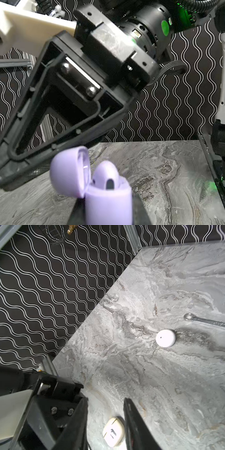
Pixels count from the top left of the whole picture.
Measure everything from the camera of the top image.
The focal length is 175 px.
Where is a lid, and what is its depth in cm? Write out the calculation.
Pixel: (66, 172)
Opposite edges: (49, 175), (90, 171)
Span in the image = √((90 − 49)² + (175 − 171)²) = 41 px
Real span ≈ 1.9 cm
Distance = focal length × real span ÷ span in the image = 175 × 1.9 ÷ 41 = 8.1 cm
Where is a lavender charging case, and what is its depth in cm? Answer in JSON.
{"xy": [109, 224], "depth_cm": 6.6}
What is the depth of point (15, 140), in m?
0.097
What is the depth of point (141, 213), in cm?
7.8
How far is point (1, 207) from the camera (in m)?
0.486
